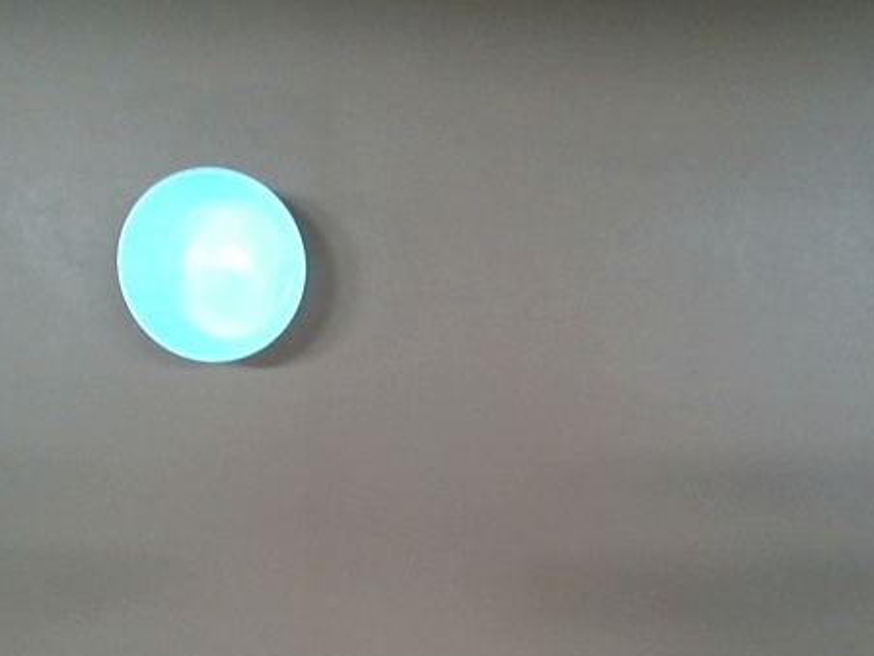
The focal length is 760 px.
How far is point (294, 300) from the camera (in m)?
0.483
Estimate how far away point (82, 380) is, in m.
0.532
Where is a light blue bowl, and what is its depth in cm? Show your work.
Position in the image: (209, 255)
Opposite edges: (211, 168), (211, 361)
Span in pixels = 361 - 168 = 193 px
Real span: about 12.2 cm
Depth = focal length * real span / span in pixels = 760 * 12.2 / 193 = 48.0 cm
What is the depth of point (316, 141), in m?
0.504
